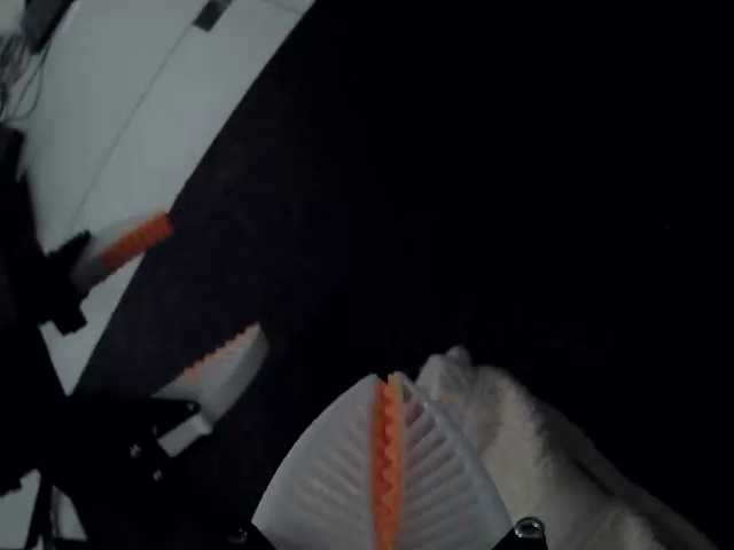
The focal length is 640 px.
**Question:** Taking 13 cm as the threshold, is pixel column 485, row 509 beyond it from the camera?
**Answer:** No

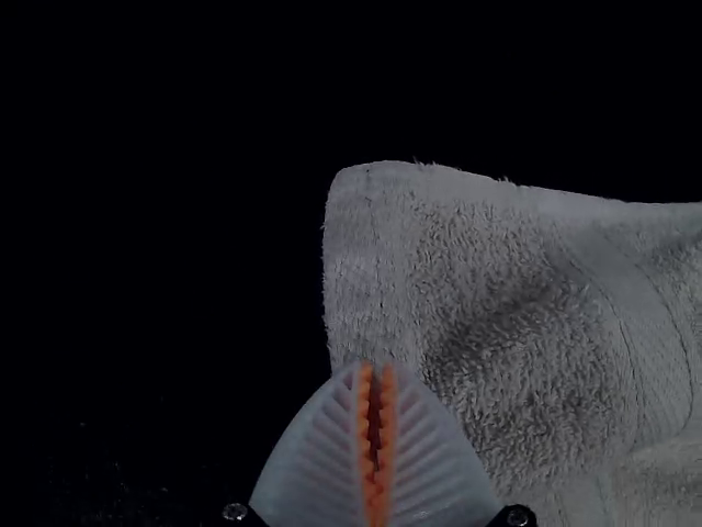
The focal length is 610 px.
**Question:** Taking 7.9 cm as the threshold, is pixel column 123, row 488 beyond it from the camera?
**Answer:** Yes

